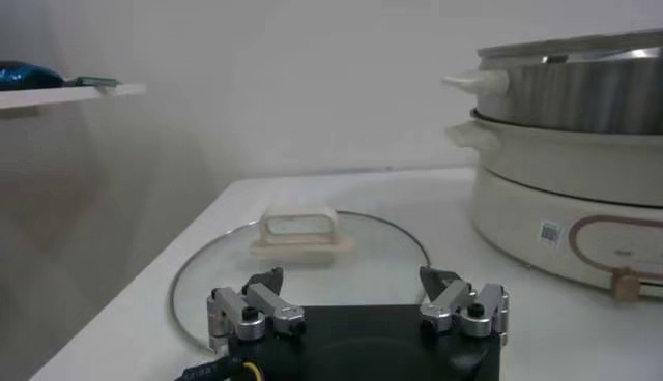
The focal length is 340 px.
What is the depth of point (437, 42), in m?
0.632
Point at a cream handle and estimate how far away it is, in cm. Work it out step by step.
Position in the image: (480, 82)
Edge pixels: (442, 83), (508, 83)
Size in the image = 508 - 442 = 66 px
Real size ~ 7.1 cm
Depth = focal length * real size / size in the image = 340 * 7.1 / 66 = 36.6 cm
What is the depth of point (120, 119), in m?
0.715
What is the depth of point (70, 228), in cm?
81.5
